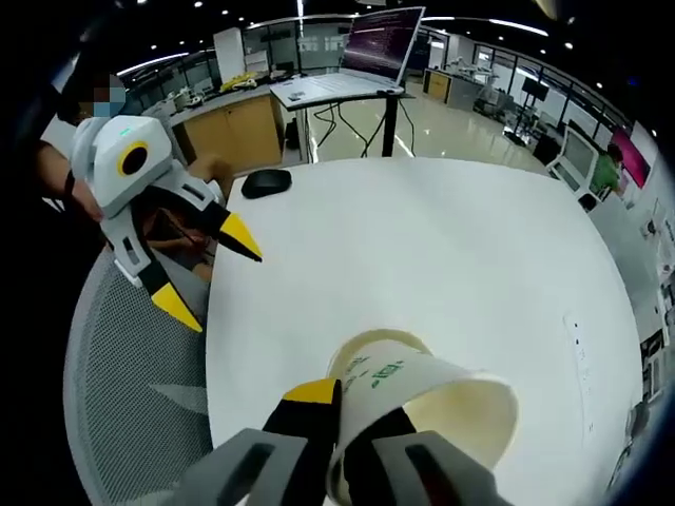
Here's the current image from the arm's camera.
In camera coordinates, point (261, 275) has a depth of 296 millimetres.
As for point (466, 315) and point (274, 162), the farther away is point (274, 162).
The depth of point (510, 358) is 222 millimetres.
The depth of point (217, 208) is 170 millimetres.
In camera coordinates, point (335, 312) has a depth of 268 millimetres.
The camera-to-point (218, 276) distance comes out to 296 millimetres.
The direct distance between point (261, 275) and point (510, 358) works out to 374 millimetres.
